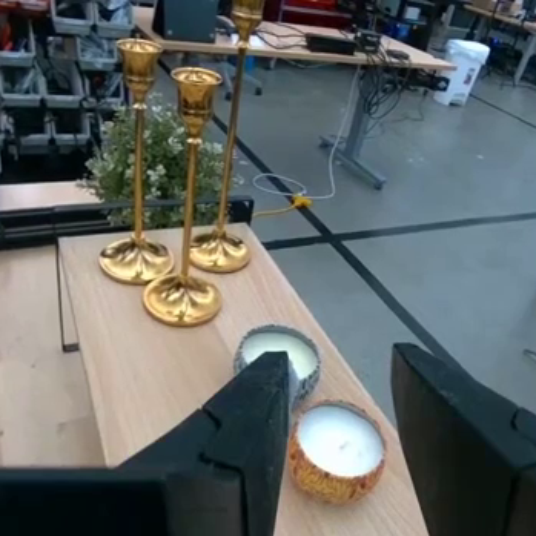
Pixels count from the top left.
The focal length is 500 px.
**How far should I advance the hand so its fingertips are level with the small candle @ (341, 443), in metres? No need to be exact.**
0.16 m.

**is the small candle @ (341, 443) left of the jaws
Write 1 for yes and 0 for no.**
0

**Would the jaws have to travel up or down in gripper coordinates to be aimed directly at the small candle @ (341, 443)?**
Down.

